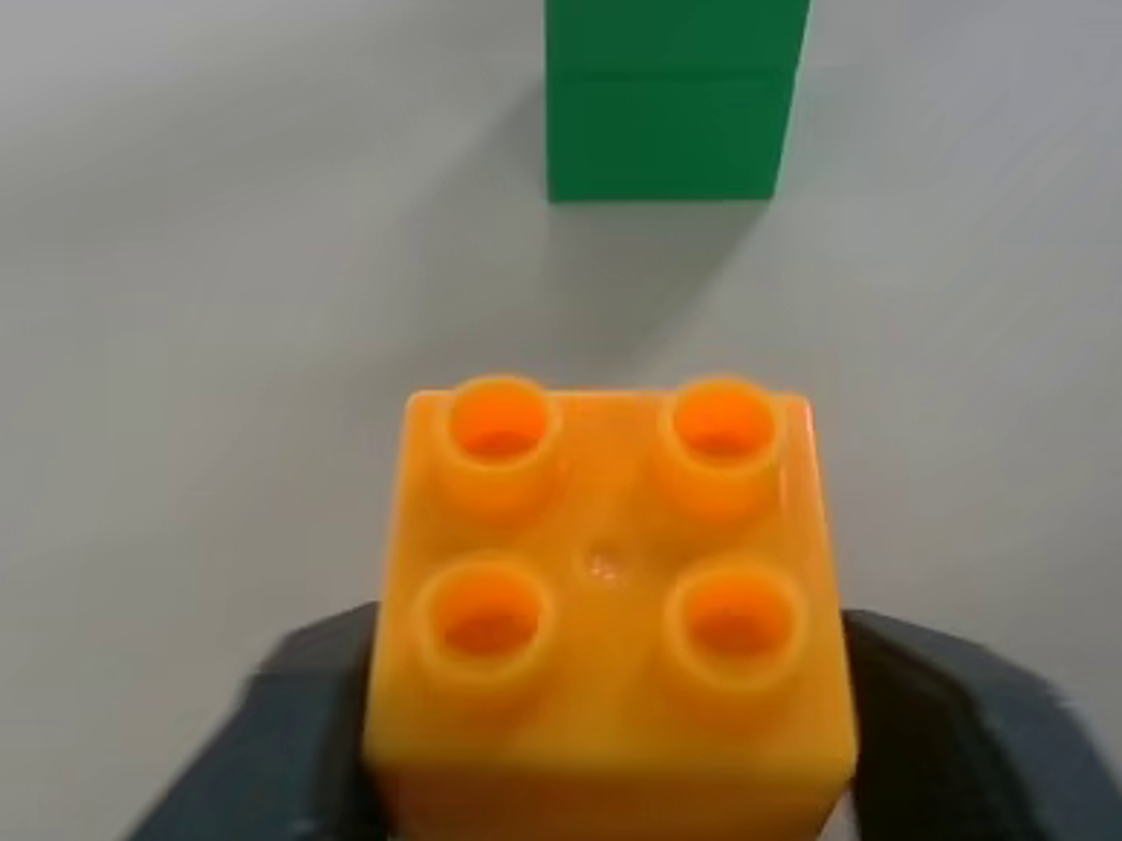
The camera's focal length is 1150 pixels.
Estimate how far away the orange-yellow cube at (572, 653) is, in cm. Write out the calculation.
Actual span ≈ 3.2 cm
Edges: (374, 653), (842, 653)
Span in pixels = 842 - 374 = 468 px
Distance = focal length · actual span / span in pixels = 1150 · 3.2 / 468 = 7.9 cm
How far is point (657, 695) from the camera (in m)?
0.077
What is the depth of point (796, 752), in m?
0.075
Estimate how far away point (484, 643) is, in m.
0.078
